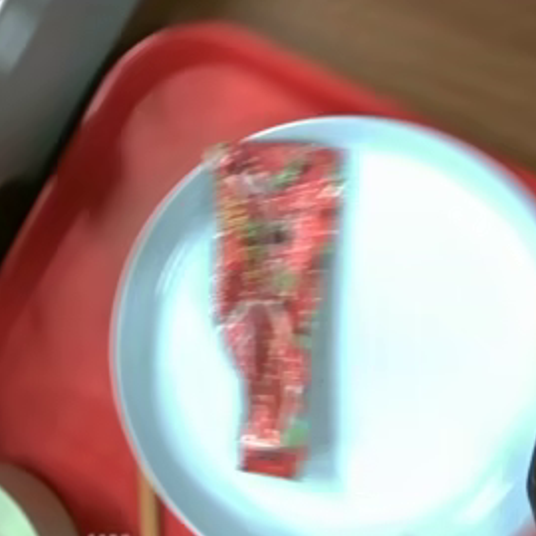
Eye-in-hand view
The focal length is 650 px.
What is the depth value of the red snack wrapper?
26.1 centimeters.
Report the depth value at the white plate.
25.6 centimeters.
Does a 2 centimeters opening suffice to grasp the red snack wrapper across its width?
No.
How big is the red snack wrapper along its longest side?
13.4 centimeters.
